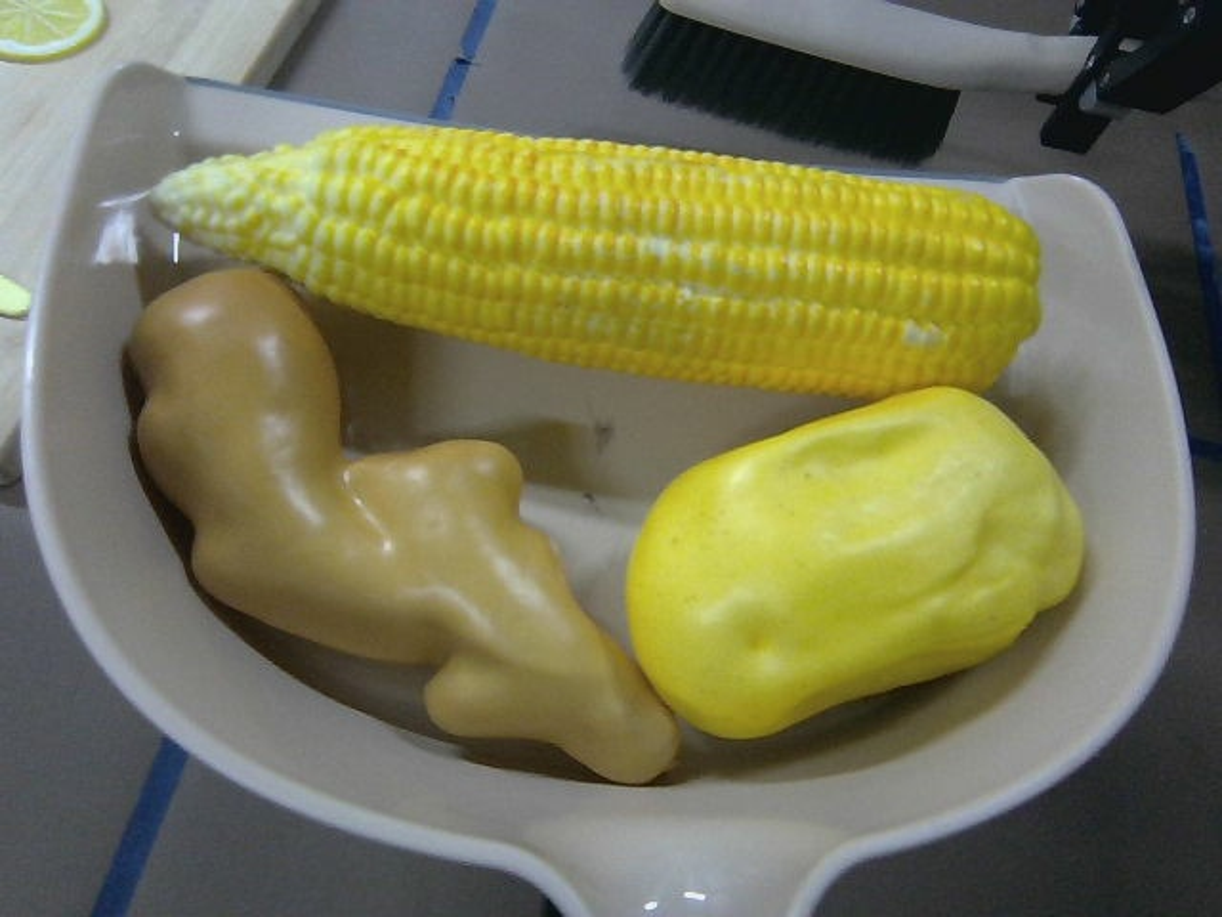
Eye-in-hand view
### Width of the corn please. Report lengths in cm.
Looks like 4.6 cm.

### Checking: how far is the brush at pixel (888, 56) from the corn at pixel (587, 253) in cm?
About 27.0 cm, straight-line.

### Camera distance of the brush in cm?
It's about 37.3 cm away.

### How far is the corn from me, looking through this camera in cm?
About 17.1 cm from the camera.

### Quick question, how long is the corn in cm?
18.3 cm or so.

